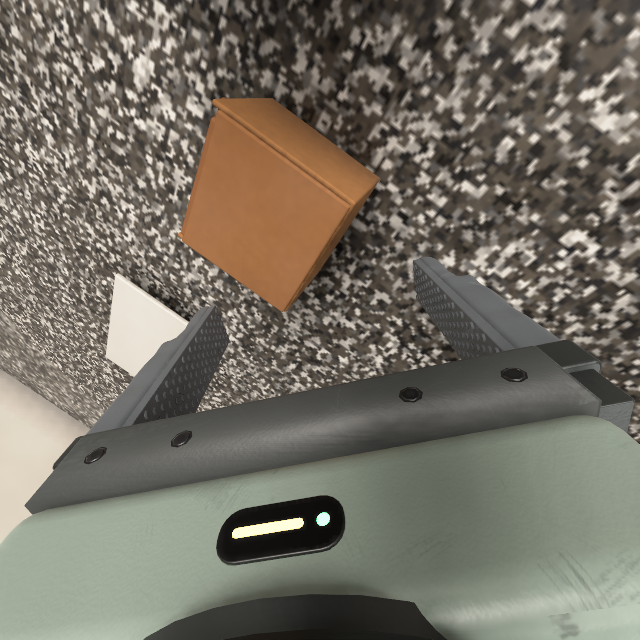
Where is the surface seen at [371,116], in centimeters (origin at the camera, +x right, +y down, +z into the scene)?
(2.9, -11.3, 18.2)

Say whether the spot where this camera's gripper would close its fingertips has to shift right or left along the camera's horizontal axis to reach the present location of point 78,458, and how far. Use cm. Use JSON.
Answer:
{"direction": "left", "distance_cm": 5.3}

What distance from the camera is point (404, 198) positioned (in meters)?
0.199

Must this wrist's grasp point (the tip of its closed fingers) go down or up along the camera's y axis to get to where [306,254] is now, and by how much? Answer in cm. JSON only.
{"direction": "up", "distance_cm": 2.4}

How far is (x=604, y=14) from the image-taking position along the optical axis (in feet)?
0.442

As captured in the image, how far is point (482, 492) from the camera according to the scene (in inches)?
1.80

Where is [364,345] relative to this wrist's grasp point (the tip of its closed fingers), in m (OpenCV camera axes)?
(0.039, 0.031, 0.084)

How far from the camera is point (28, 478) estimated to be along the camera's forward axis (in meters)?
0.500

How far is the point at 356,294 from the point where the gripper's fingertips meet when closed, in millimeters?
68

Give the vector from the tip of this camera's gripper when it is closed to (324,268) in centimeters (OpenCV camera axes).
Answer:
(0.5, -2.8, 5.8)

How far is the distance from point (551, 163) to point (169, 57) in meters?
0.228

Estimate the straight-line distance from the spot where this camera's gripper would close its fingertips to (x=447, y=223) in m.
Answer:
0.094

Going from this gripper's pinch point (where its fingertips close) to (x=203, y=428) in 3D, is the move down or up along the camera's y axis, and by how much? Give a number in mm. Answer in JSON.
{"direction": "down", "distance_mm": 34}

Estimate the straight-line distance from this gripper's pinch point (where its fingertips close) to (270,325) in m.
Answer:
0.117

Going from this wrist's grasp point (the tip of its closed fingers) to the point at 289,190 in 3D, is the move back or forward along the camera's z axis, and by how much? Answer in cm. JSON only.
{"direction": "back", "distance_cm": 3.1}

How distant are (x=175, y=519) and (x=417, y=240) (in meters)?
0.197

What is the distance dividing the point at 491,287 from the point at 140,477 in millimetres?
212

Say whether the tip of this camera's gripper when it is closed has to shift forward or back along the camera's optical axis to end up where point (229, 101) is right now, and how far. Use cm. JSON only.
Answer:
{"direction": "back", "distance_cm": 3.1}

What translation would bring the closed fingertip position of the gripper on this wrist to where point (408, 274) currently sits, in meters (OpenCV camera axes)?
(0.062, -0.021, 0.038)

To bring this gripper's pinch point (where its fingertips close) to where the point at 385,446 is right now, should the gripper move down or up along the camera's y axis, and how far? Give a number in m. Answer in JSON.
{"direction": "down", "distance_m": 0.033}
